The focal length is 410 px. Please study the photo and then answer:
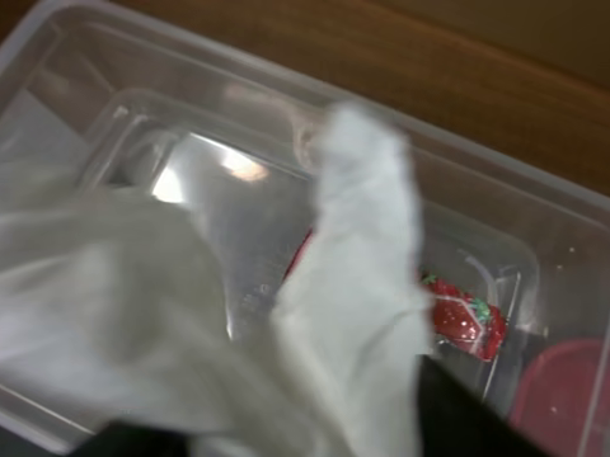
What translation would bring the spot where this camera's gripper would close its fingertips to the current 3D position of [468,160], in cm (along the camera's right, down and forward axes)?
(7.6, -6.6, 9.8)

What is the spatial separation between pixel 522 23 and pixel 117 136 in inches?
11.91

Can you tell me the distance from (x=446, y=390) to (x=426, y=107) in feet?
0.874

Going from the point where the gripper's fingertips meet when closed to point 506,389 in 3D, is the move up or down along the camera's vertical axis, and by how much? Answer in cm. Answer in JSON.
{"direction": "down", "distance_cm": 6.3}

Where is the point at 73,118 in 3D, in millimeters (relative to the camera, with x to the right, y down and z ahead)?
(-141, -67, 251)

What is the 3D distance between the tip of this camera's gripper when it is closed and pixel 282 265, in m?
0.180

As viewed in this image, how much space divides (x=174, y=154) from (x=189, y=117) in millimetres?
28

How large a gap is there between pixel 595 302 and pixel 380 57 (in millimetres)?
221

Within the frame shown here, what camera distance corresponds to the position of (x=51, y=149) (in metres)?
0.245

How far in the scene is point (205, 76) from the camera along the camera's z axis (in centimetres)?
22.8

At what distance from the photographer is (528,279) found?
263mm

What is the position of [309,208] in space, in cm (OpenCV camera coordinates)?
(0.3, -1.3, 28.3)

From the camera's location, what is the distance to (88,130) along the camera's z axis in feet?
0.884

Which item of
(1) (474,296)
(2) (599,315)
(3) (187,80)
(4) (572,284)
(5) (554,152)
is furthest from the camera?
(5) (554,152)

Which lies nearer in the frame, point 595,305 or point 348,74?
point 595,305

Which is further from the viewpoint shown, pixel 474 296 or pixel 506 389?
pixel 474 296

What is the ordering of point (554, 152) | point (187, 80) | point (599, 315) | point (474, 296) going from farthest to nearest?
point (554, 152)
point (474, 296)
point (187, 80)
point (599, 315)

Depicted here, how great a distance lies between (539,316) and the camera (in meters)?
0.254

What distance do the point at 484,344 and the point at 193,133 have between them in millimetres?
237

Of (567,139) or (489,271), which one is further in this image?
(567,139)

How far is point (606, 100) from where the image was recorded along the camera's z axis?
302mm

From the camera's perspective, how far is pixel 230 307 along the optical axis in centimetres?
26.9

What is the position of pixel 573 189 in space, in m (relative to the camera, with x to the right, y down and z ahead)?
(0.121, -0.017, 0.182)

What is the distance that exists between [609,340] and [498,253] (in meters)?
0.099

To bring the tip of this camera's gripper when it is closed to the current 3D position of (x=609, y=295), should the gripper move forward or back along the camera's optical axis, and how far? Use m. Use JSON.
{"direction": "forward", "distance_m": 0.086}

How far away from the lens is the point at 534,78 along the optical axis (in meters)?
0.308

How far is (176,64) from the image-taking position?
0.744 ft
